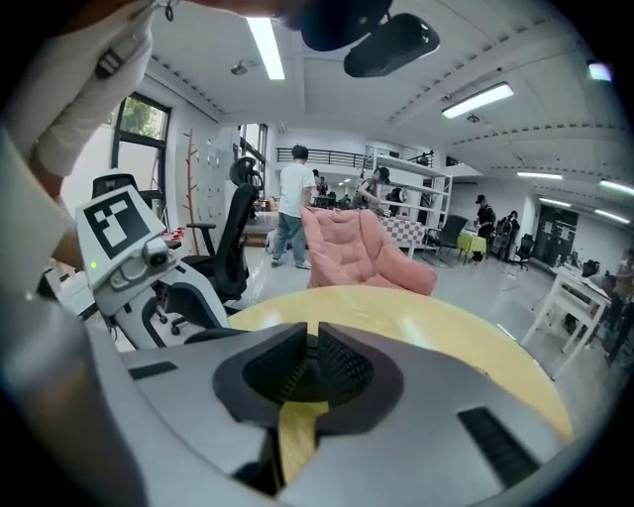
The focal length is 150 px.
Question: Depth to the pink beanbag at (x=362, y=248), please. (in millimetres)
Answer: 1061

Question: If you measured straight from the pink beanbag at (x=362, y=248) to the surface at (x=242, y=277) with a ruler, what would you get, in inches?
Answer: 33.7

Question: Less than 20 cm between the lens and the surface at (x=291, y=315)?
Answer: No

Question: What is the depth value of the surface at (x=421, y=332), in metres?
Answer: 0.206

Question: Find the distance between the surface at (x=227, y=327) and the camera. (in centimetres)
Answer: 15.0

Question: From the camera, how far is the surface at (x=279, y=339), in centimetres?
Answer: 7.8

